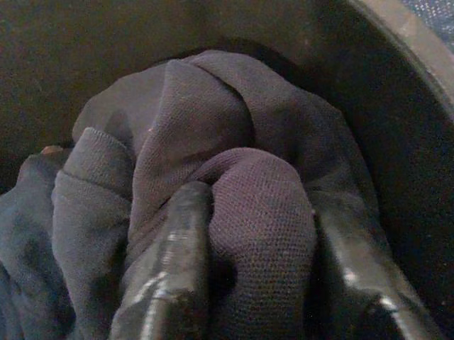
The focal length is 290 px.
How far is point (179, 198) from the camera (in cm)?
8.7
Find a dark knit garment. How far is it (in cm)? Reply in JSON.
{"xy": [210, 117], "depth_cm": 10.6}
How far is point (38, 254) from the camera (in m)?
0.123
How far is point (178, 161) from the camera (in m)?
0.106
